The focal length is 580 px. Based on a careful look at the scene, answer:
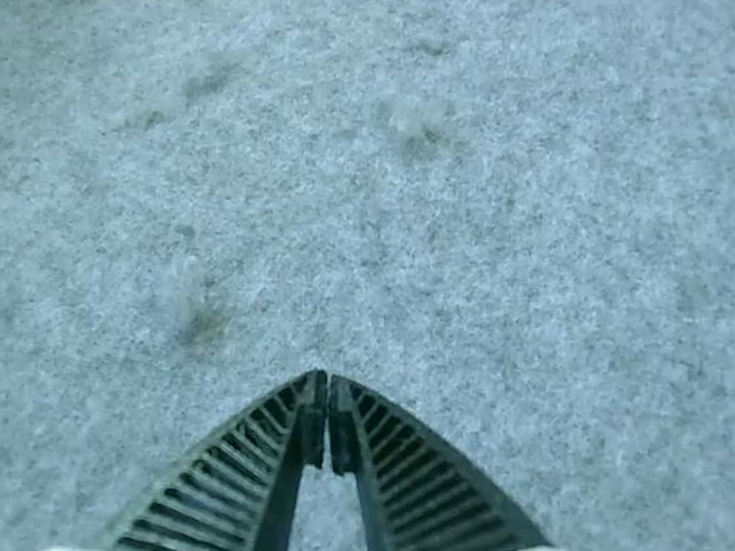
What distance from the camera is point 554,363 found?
158mm

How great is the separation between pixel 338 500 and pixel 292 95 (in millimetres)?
146

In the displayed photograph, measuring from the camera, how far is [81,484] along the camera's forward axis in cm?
15.6

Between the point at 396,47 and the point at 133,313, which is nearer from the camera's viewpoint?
the point at 133,313

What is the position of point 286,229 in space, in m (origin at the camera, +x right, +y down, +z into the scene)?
(-0.026, -0.015, 0.190)

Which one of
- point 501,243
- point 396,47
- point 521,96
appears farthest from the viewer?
point 396,47

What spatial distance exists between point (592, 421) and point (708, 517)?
0.105 ft

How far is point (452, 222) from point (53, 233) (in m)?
0.134

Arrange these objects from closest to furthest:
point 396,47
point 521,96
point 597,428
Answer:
point 597,428, point 521,96, point 396,47

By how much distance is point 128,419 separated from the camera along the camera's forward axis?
0.164m

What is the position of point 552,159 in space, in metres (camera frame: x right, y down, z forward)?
(0.061, -0.038, 0.193)

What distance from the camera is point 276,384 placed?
16.4 centimetres

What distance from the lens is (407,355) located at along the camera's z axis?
164 mm

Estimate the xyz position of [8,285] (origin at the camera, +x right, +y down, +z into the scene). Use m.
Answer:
(-0.116, 0.003, 0.191)

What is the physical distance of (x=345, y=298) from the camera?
0.175 meters

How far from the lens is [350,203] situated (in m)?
0.193

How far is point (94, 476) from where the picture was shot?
6.17 inches

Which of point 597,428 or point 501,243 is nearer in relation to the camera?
point 597,428

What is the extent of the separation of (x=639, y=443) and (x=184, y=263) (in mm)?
141

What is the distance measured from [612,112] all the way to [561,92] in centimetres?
1.9

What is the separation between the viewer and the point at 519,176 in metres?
0.191

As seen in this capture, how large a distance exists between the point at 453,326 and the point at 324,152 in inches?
3.14

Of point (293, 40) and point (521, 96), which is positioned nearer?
point (521, 96)
